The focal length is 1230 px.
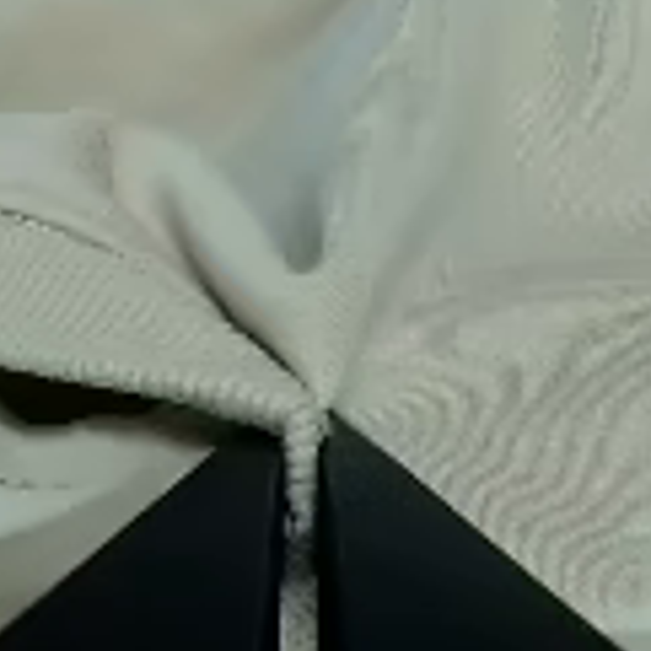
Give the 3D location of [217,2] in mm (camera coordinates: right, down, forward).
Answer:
(-32, -96, 366)

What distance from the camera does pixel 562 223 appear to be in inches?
12.39

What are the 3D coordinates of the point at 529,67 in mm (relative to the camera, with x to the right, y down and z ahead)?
(54, -68, 325)

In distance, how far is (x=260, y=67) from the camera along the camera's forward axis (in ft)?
1.17

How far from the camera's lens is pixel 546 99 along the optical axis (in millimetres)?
325

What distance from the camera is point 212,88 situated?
36.0 cm

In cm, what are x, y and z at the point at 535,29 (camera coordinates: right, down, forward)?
(5.5, -7.8, 32.8)

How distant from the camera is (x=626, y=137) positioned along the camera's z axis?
1.074ft

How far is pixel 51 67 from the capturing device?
0.37 metres

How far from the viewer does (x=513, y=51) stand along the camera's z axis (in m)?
0.33

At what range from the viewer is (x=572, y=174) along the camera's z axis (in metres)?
0.32

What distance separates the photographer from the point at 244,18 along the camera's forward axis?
14.31 inches
